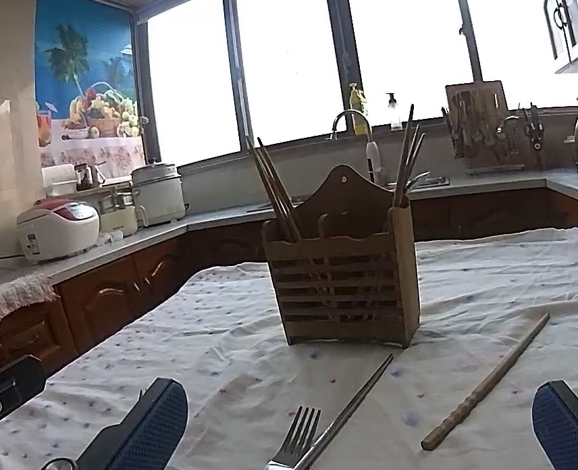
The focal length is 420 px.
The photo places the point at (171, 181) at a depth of 205 centimeters.
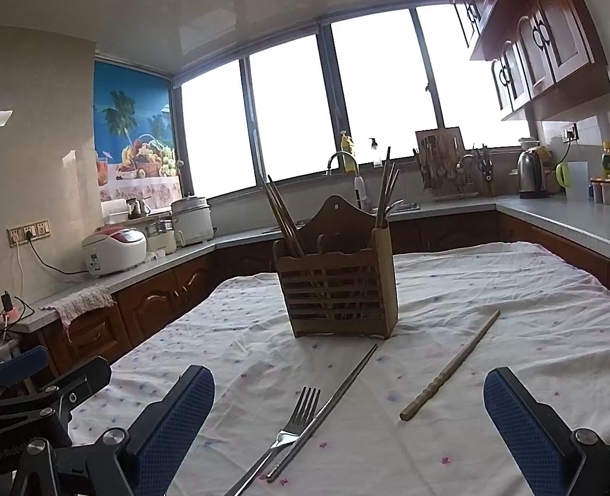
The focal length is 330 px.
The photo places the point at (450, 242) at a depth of 134 centimeters.
